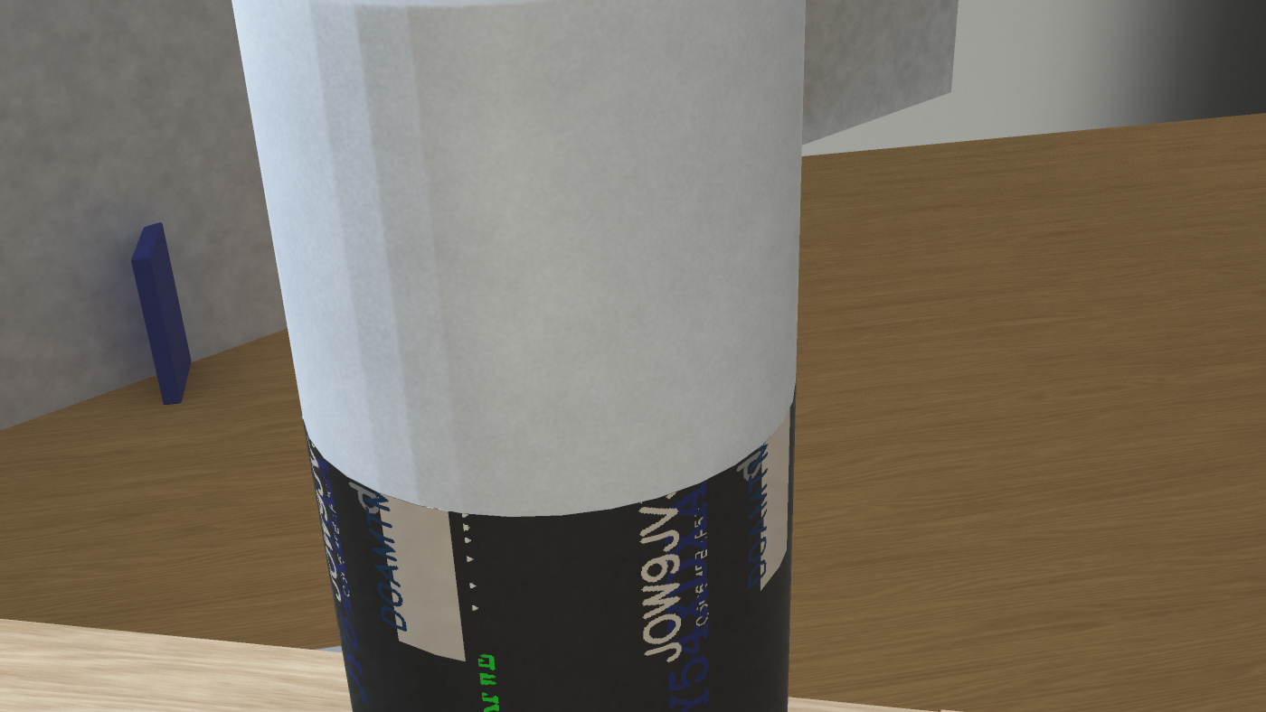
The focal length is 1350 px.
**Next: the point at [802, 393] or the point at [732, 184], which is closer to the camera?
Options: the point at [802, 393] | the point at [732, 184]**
the point at [732, 184]

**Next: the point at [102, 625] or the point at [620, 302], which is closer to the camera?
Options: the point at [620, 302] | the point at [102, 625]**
the point at [620, 302]

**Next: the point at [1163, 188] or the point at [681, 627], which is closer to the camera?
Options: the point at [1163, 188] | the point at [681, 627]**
the point at [681, 627]

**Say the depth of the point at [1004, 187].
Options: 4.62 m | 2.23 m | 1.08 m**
4.62 m

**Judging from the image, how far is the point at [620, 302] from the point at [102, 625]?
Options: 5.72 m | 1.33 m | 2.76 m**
2.76 m

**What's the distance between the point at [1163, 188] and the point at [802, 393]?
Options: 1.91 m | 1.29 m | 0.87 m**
1.91 m

